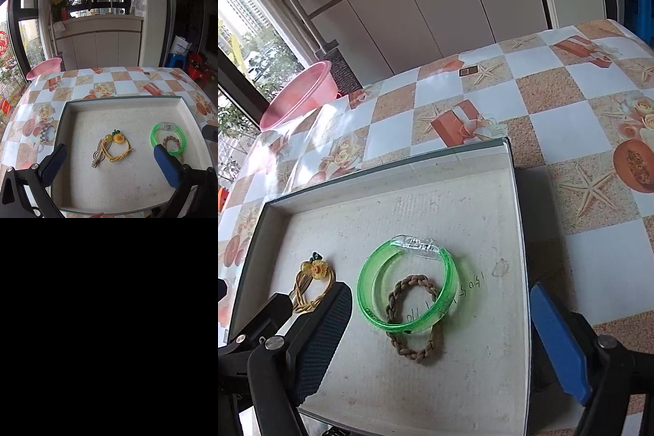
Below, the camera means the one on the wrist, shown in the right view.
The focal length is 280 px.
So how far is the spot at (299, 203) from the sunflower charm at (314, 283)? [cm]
10.2 cm.
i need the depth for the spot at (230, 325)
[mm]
223 mm.
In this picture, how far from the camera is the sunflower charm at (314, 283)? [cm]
24.6 cm.
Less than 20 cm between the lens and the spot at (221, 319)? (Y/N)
N.
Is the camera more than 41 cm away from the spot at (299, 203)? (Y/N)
N.
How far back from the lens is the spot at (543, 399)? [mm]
136 mm.
